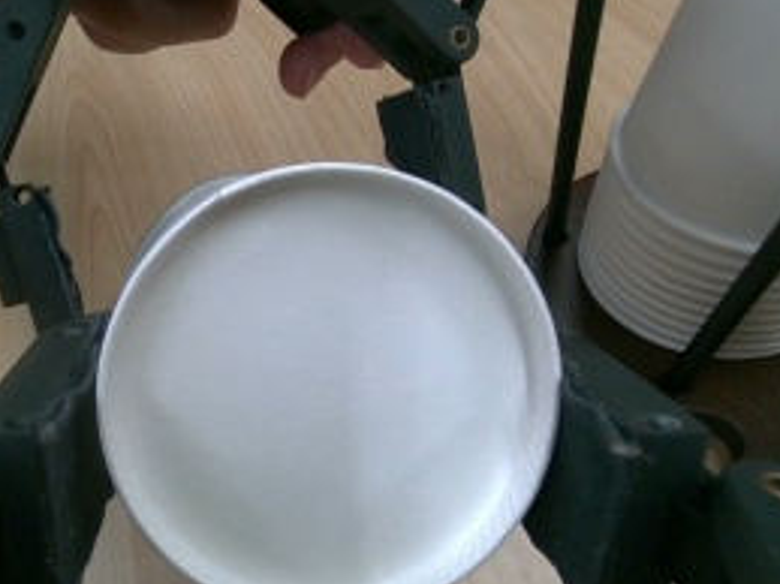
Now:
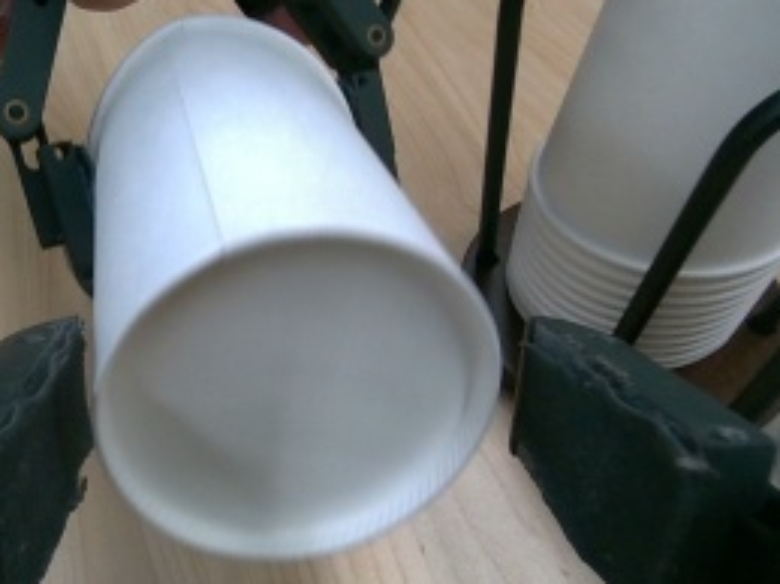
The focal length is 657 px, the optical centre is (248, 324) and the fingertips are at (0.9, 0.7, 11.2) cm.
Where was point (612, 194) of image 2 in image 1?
[709, 165]
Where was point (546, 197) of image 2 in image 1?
[627, 165]
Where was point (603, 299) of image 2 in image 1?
[690, 281]
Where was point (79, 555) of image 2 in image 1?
[128, 553]
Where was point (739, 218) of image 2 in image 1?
out of view
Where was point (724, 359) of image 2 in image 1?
out of view
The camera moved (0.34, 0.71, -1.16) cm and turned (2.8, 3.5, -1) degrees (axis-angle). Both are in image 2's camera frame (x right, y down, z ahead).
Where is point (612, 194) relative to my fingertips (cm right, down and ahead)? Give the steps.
In image 1: (709, 165)
Lens distortion: small
Corrected for the turn = (709, 165) rotated by (-2.8, -3.5, 1) degrees = (650, 211)
Disparity in x = 650 − 612 = 38 px
Pixels from centre = 650 − 248 = 402 px
Depth = (focal length × move right − pixels from centre × move ahead) ÷ disparity = (657 × 0.34 − 402 × (-1.16)) ÷ 38 = (223.38 − (-466.32)) ÷ 38 = 689.7 ÷ 38 = 18.2 cm
Right of the camera = (x − centre x) × depth ÷ focal length = (612 − 248) × 18.2 ÷ 657 = 10.1 cm
Down from the camera = (y − centre y) × depth ÷ focal length = (194 − 324) × 18.2 ÷ 657 = -3.6 cm
Offset = (right, down, depth) − fingertips = (10.1, -3.6, 18.2) − (0.9, 0.7, 11.2) = (9.2, -4.3, 7.0) cm
Between the fingers? no
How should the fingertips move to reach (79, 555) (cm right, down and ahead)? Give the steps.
In image 1: (128, 553)
Lens distortion: small
Corrected for the turn = (128, 553) rotated by (-2.8, -3.5, 1) degrees = (79, 590)
Disparity in y = 590 − 555 = 35 px
Pixels from centre = 590 − 324 = 266 px
Depth = (focal length × move down − pixels from centre × move ahead) ÷ disparity = (657 × 0.71 − 266 × (-1.16)) ÷ 35 = (466.47 − (-308.56)) ÷ 35 = 775.03 ÷ 35 = 22.1 cm
Right of the camera = (x − centre x) × depth ÷ focal length = (79 − 248) × 22.1 ÷ 657 = -5.7 cm
Down from the camera = (y − centre y) × depth ÷ focal length = (555 − 324) × 22.1 ÷ 657 = 7.8 cm
Offset = (right, down, depth) − fingertips = (-5.7, 7.8, 22.1) − (0.9, 0.7, 11.2) = (-6.6, 7.1, 10.9) cm
Between the fingers? no
